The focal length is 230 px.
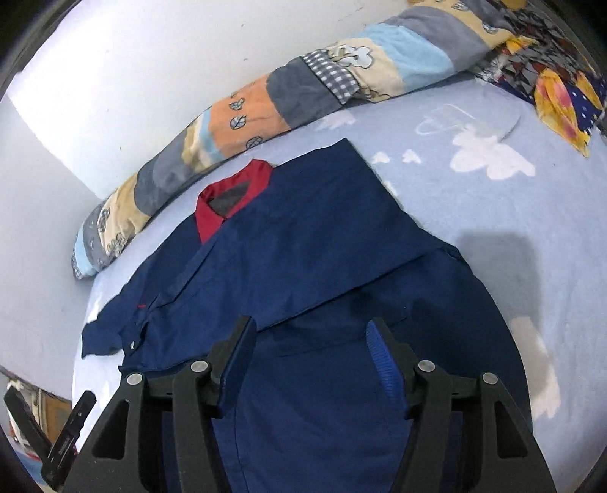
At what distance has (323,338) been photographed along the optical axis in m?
0.202

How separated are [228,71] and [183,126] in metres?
0.314

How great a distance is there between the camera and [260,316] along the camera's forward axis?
0.237 m

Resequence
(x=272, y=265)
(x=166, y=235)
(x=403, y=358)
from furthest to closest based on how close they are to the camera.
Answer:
(x=166, y=235)
(x=272, y=265)
(x=403, y=358)

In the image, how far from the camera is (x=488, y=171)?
0.207 meters

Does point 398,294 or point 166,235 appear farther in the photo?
point 166,235

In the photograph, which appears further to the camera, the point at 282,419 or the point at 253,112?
the point at 253,112

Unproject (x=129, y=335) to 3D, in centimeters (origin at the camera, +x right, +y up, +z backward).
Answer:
(-31.9, -13.5, -32.1)

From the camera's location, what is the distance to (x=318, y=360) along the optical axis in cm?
19.3

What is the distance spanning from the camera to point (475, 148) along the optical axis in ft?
0.757

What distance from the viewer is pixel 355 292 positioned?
21.1 centimetres

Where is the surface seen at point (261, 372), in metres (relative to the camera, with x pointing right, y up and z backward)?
(-0.044, -0.108, -0.208)

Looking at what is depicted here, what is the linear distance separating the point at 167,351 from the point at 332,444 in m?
0.251

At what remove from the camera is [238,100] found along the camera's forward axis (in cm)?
44.3

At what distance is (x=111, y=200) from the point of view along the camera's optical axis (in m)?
0.572

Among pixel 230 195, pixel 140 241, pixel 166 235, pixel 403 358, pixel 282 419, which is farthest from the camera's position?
pixel 140 241

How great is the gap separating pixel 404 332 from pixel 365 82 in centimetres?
45.6

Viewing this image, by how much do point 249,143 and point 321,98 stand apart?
0.188 meters

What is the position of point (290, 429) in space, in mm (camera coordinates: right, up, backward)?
(-14, -146, -166)

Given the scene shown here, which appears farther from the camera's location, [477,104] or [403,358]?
[477,104]

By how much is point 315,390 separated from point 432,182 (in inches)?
9.91

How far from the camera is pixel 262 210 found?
1.065ft

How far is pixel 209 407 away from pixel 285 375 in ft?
0.487
